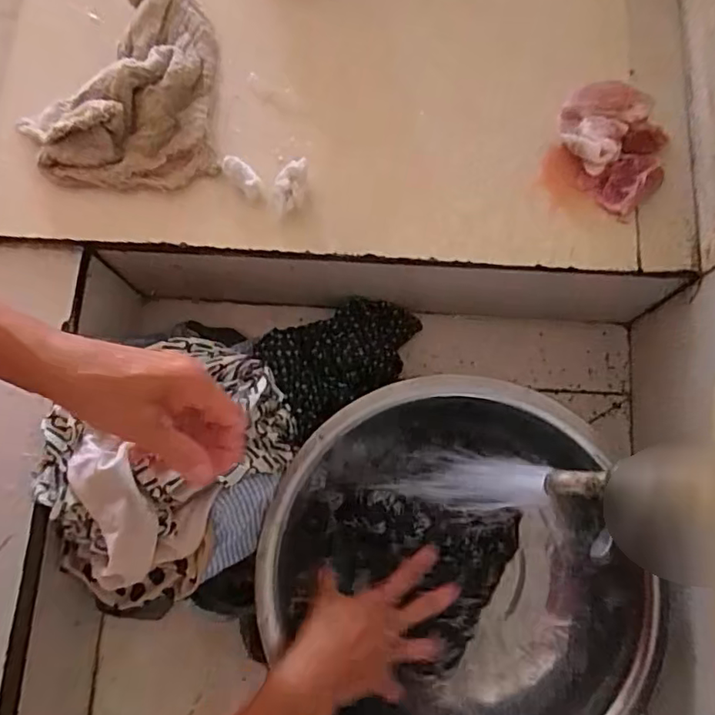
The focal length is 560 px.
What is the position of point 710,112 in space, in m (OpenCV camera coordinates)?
(0.314, -0.217, 0.500)

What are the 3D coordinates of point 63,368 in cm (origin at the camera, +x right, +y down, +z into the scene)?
(-17.2, 0.7, 32.7)

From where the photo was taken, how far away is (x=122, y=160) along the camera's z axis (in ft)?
1.645

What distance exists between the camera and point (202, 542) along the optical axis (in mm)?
455

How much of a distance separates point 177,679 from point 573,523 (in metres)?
0.417

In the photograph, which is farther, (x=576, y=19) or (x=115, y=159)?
(x=576, y=19)

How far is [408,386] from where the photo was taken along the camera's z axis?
0.504m

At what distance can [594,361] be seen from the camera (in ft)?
1.970

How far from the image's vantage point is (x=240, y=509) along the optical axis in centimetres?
47.0

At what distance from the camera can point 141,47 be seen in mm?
531

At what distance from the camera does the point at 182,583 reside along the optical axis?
459 mm

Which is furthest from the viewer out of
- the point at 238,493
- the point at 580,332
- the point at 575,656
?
the point at 580,332

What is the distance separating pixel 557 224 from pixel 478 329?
0.147 metres

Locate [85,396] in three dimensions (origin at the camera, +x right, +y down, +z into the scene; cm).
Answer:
(-16.4, 2.4, 33.7)

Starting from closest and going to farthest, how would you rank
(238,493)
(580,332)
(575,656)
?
(238,493) < (575,656) < (580,332)

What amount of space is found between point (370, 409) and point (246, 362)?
0.389ft

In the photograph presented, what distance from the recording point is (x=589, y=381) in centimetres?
60.0

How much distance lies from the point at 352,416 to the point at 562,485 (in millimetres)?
199

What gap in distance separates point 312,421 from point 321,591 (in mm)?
155

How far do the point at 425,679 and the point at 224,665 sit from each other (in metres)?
0.198

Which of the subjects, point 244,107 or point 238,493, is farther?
point 244,107

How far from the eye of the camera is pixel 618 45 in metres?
0.623

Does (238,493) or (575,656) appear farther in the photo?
(575,656)
